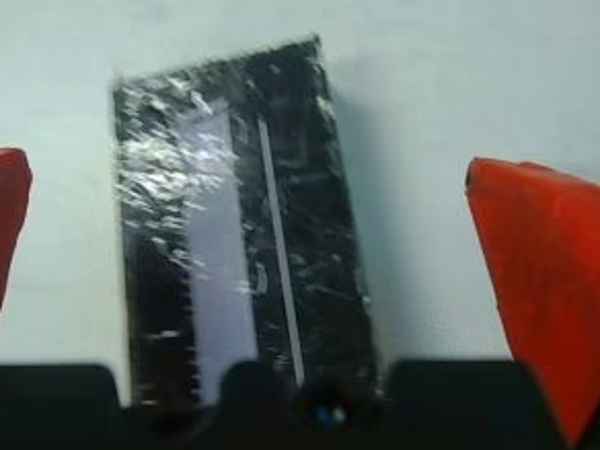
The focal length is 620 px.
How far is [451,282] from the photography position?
0.536 ft

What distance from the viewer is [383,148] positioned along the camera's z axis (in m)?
0.18

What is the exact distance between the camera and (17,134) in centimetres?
20.4

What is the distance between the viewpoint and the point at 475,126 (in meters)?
0.17

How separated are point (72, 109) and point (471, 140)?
0.419 feet

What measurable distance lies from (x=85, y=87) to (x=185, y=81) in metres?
0.05

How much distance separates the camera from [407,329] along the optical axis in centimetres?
16.2

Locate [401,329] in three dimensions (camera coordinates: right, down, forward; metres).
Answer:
(0.026, 0.027, 0.163)

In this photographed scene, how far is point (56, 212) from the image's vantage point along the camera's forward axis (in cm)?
19.2

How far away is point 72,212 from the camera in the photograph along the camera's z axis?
0.19m

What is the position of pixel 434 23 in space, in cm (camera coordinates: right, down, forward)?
(3.9, -5.9, 18.6)

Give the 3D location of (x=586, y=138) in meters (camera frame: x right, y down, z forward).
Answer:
(0.074, -0.022, 0.167)

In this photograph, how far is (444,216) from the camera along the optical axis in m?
0.17

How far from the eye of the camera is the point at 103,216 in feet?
0.62
